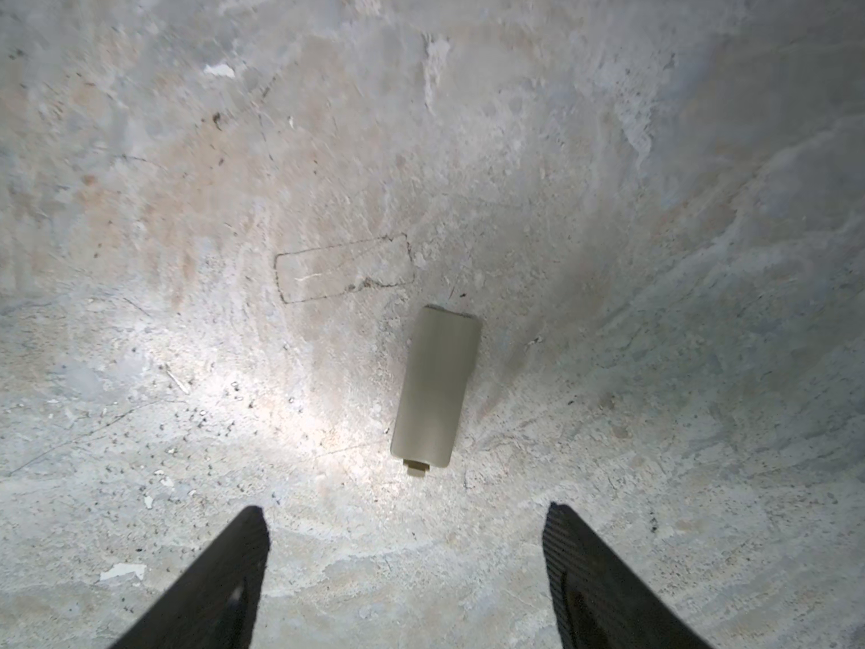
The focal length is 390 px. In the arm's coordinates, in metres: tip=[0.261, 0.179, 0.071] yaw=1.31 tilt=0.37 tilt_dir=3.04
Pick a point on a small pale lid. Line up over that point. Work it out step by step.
Small pale lid: at (435, 389)
Going straight down, the gripper lands at: (408, 428)
Error right in the picture ~ 0.010 m
Error up in the picture ~ 0.015 m
Picture right, in the arm's axes = (cos(yaw), sin(yaw)) = (cos(1.31), sin(1.31)) = (0.258, 0.966)
Picture up, in the arm's axes = (-sin(yaw), cos(yaw)) = (-0.966, 0.258)
Move = error right * picture right + error up * picture up = 0.010 * (0.258, 0.966) + 0.015 * (-0.966, 0.258) = (-0.012, 0.014) m
Goal = tip + move = (0.261, 0.179) + (-0.012, 0.014) = (0.249, 0.193) m
Distance to move = sqrt((-0.012)**2 + 0.014**2) = 0.018 m
Lined up already (within 0.02 m)? 0.018 < 0.02, so yes
